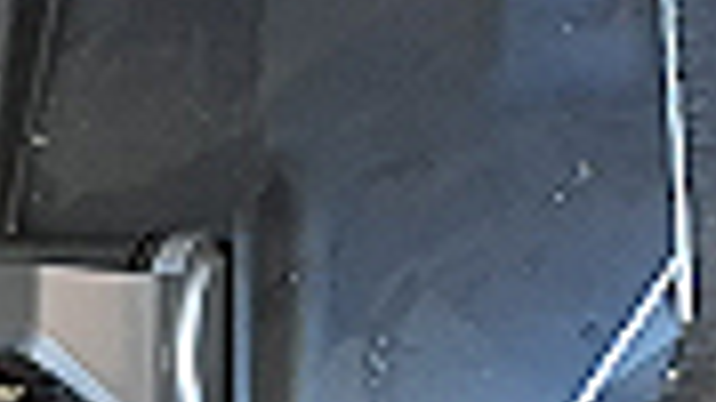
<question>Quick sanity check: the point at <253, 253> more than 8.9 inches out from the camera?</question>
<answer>yes</answer>
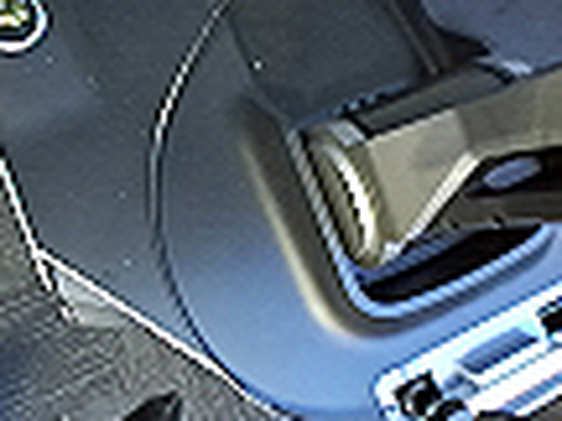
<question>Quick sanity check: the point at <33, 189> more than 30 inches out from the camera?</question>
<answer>no</answer>
